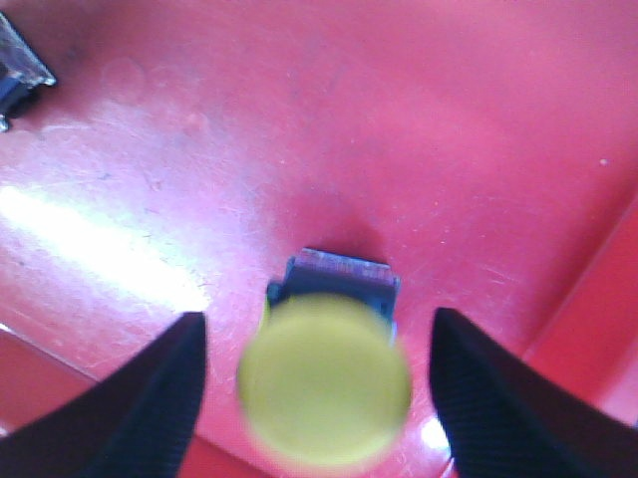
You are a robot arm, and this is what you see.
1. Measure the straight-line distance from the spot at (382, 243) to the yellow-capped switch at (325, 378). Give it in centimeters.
Looks like 7.9 cm.
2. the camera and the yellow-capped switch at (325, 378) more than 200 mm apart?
No.
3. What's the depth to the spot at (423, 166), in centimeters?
Around 17.5 cm.
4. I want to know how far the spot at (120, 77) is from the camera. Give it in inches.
Approximately 7.0 in.
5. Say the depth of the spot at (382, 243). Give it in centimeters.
18.0 cm.
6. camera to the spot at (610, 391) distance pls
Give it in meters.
Roughly 0.151 m.
